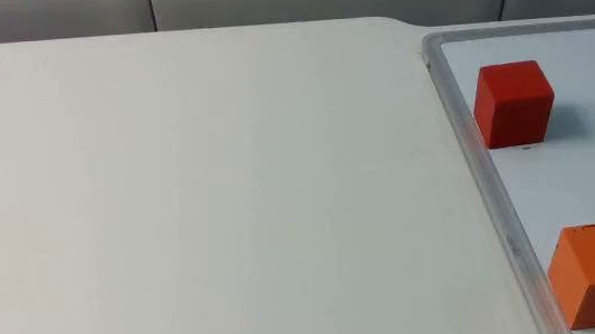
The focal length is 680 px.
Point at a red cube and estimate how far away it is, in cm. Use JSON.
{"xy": [515, 93], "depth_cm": 56.0}
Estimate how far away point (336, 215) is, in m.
0.548
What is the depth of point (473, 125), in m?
0.615
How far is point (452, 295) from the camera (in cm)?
49.3
